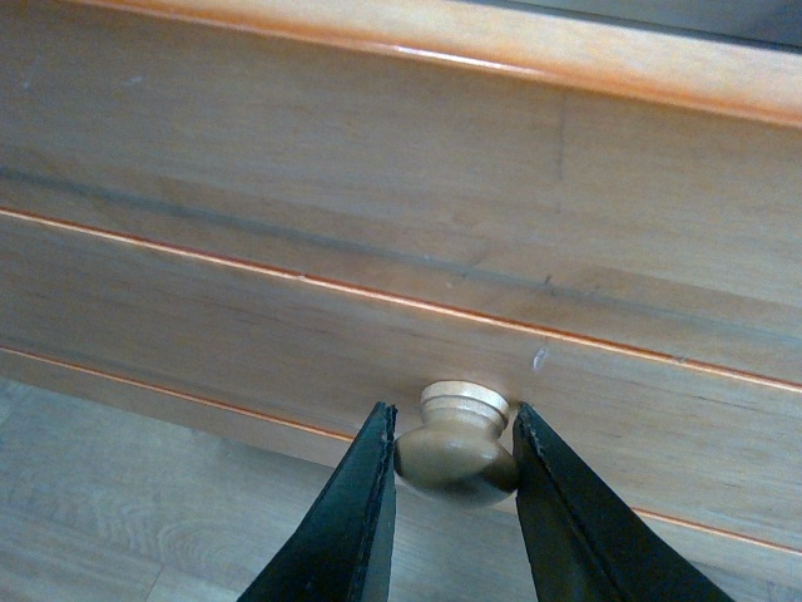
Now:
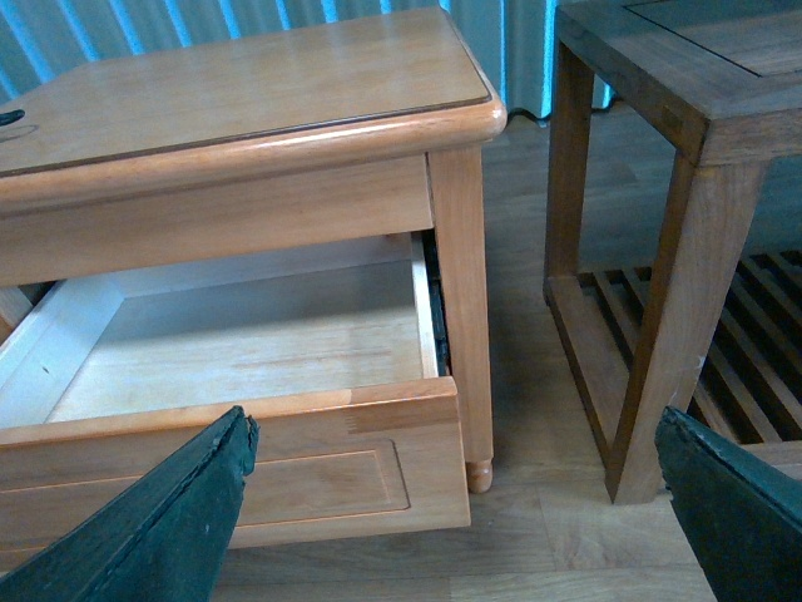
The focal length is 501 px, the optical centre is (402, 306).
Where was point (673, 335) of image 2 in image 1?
out of view
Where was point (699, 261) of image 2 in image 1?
out of view
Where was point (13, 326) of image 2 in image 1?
out of view
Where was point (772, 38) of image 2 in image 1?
out of view
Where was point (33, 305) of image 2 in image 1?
out of view
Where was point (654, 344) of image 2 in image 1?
out of view
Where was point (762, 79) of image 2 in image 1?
out of view
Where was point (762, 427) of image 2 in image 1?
out of view
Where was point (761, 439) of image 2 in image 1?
out of view
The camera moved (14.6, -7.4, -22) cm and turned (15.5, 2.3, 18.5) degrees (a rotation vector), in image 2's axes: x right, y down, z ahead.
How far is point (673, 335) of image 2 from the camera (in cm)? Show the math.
In image 1: out of view, so can't triangulate
Depth by eye ≈ 41.8 cm
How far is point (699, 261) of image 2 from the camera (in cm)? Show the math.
In image 1: out of view, so can't triangulate
Depth by eye ≈ 37.1 cm
